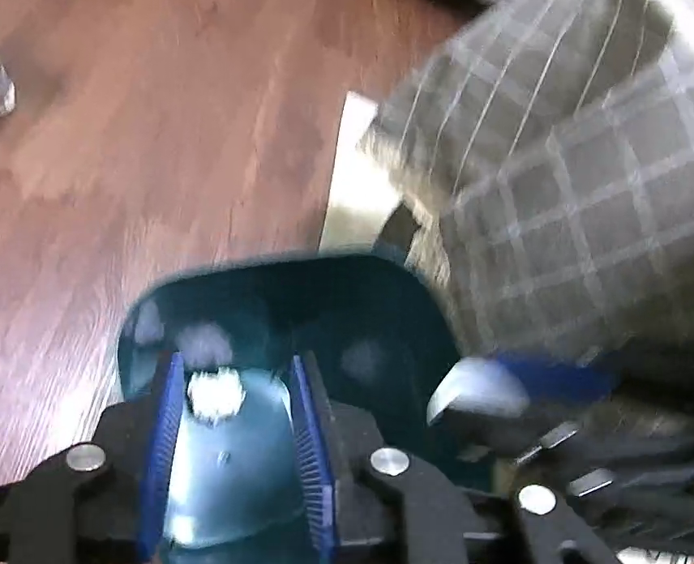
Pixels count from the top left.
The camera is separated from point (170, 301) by 29.8 cm.
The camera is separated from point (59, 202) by 53.1 cm.
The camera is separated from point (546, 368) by 19.7 cm.
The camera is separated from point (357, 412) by 10.1 cm.
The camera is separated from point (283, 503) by 51.1 cm.
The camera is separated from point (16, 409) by 42.6 cm.
